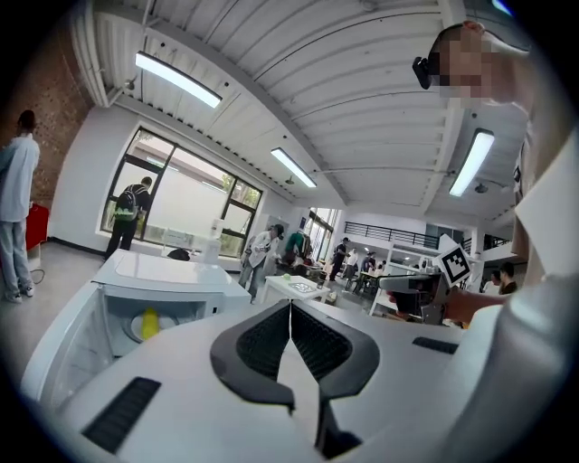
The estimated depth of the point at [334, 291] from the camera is 12ft.
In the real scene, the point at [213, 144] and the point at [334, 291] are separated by 16ft, point to point.
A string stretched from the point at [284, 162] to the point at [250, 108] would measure 3ft.
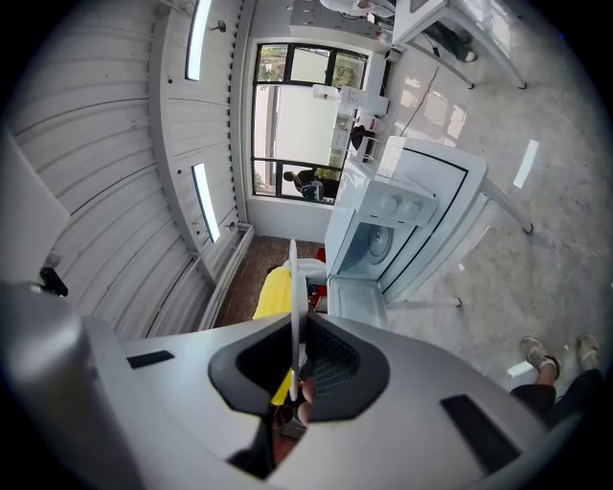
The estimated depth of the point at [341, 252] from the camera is 2ft.
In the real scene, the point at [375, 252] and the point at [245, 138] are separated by 11ft, point to point.
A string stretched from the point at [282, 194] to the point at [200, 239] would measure 8ft.
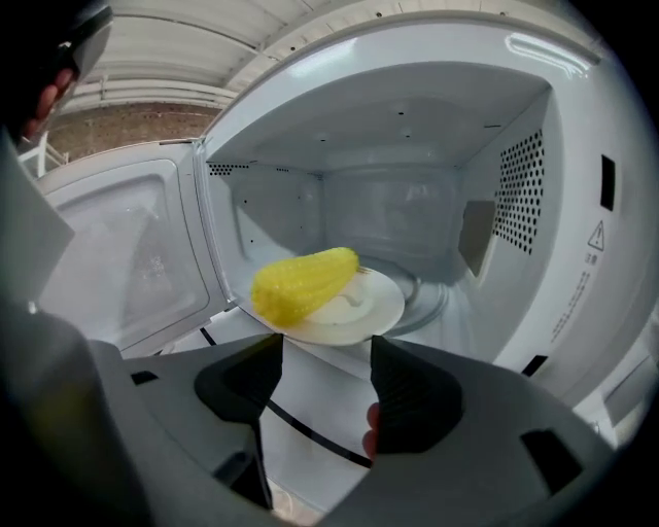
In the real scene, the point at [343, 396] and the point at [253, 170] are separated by 1ft, point to point.
